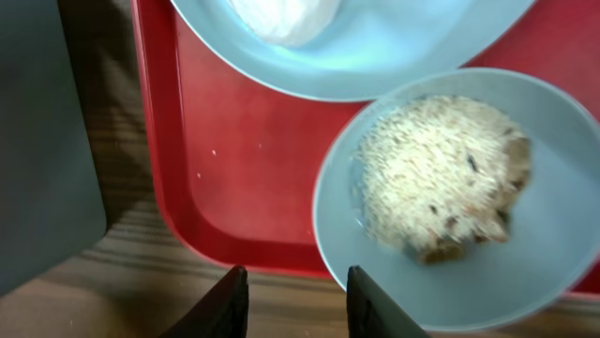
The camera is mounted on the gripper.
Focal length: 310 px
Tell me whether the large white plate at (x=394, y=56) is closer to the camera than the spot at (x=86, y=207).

yes

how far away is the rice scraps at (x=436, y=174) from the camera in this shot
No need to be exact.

0.16 m

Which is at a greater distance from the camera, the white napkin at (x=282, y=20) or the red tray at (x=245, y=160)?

the red tray

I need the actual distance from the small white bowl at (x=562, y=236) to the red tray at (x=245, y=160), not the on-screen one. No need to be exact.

0.17 m

